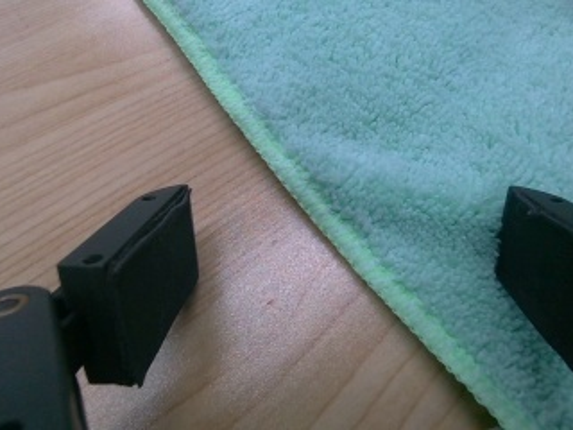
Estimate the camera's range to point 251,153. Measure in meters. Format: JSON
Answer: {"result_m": 0.111}
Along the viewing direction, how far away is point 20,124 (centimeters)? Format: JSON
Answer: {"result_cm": 12.7}
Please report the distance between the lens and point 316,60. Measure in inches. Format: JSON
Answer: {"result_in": 4.5}
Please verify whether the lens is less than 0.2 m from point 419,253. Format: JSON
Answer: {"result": true}
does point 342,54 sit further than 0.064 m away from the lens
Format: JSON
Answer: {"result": true}
